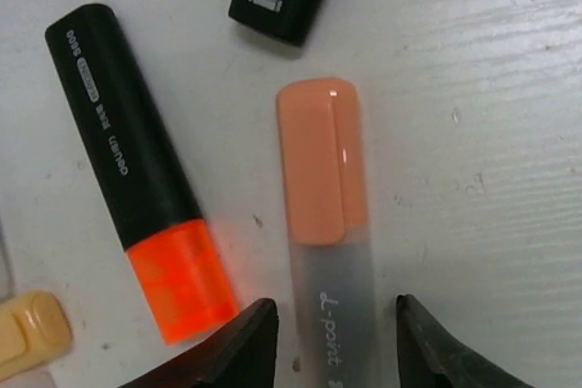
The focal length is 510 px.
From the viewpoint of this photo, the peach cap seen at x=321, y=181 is 14.4 cm away.
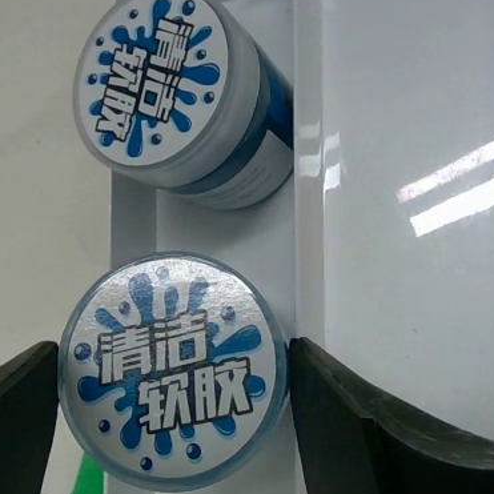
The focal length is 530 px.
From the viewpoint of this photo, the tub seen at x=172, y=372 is 13.0 cm away.
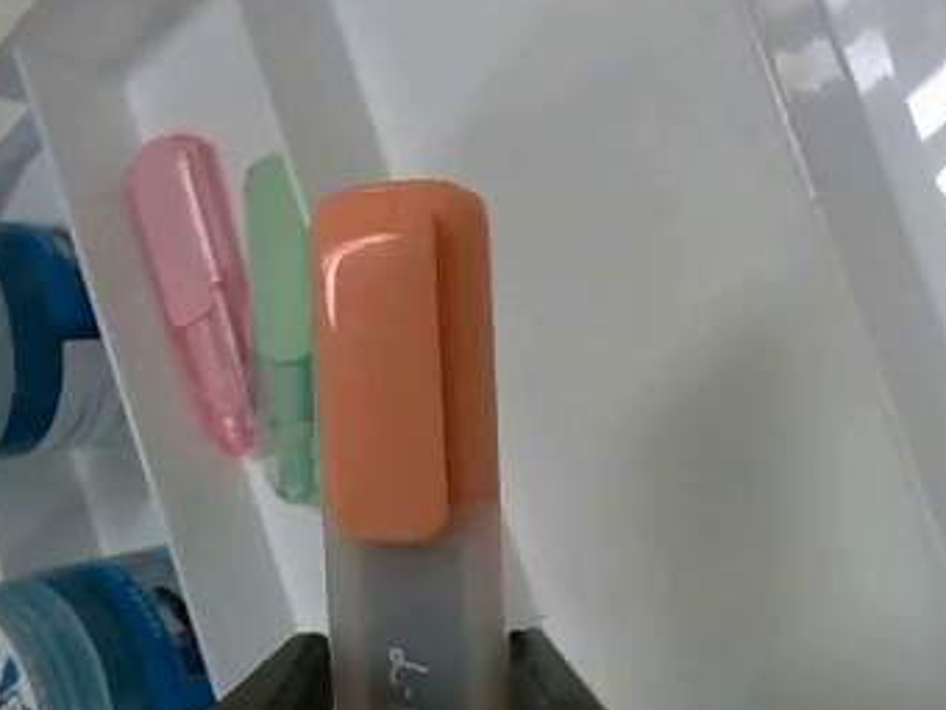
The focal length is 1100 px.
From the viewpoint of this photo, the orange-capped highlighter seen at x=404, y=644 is 13.1 cm away.
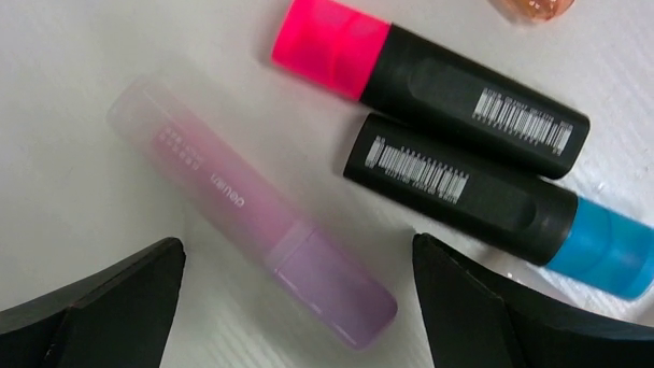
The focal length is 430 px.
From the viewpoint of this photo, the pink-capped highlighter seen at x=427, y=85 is 13.1 cm away.
